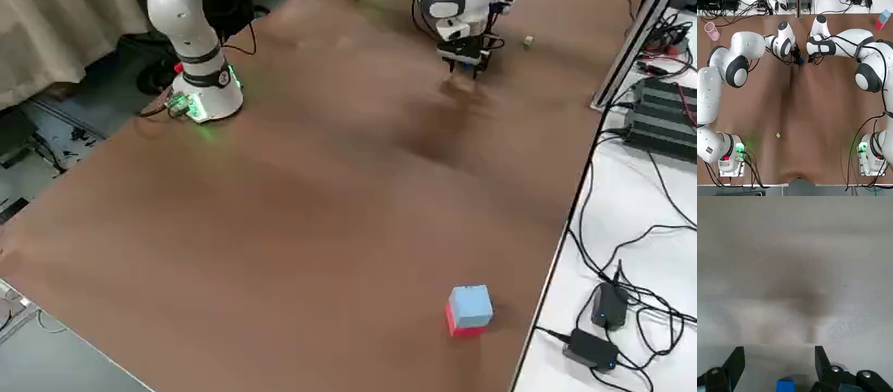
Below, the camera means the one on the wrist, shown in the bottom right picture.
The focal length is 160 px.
How far is it, along the gripper's heading, from the fingertips to the blue cube at (785, 386)? Answer: 0.5 cm
L/R offset to the blue cube at (785, 386) from the tips? Answer: 0.5 cm to the right
In the image, to point at the blue cube at (785, 386), up or down for the end effector? Answer: down
